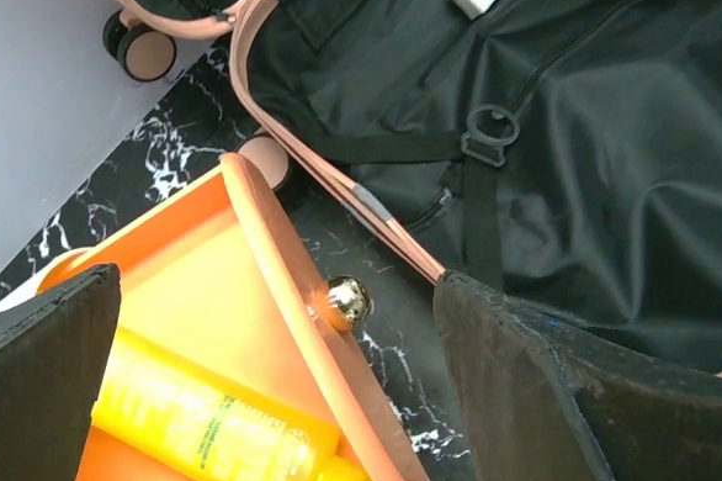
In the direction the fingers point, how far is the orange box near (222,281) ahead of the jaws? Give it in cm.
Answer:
Still 6.4 cm.
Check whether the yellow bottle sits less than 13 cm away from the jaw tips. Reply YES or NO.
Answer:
YES
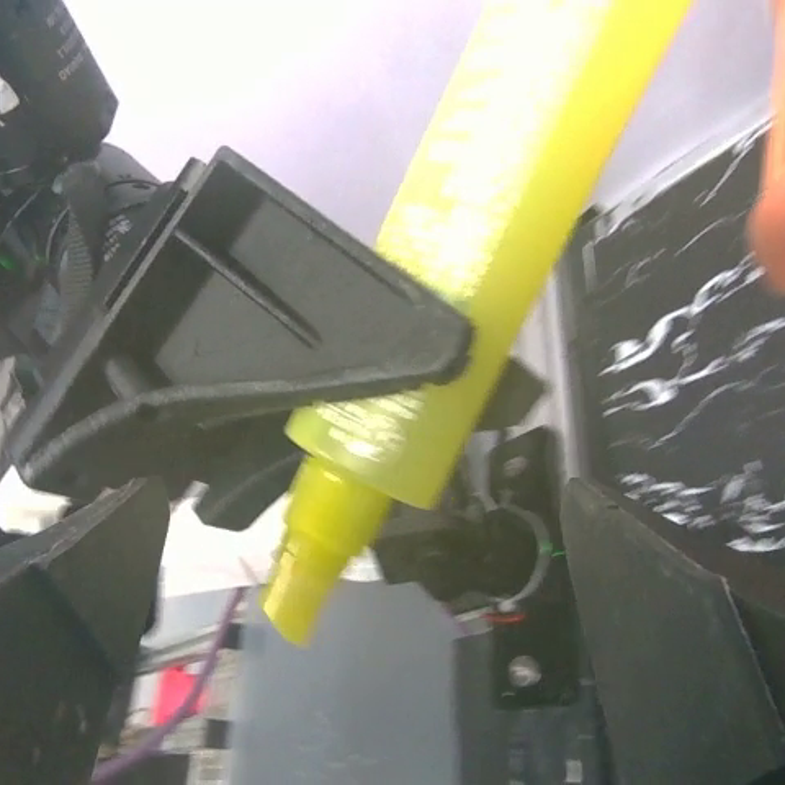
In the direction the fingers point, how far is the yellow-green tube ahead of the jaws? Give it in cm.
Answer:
Still 6.9 cm.
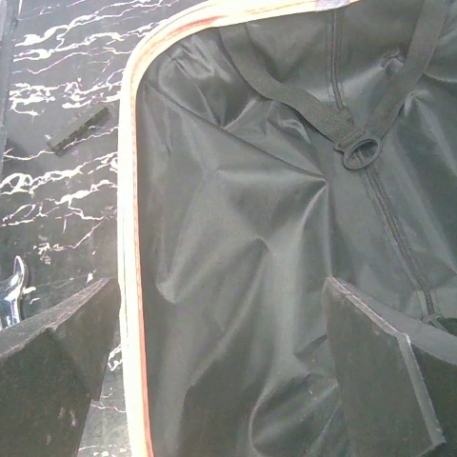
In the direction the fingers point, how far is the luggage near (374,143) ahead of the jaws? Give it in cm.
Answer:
Still 23.3 cm.
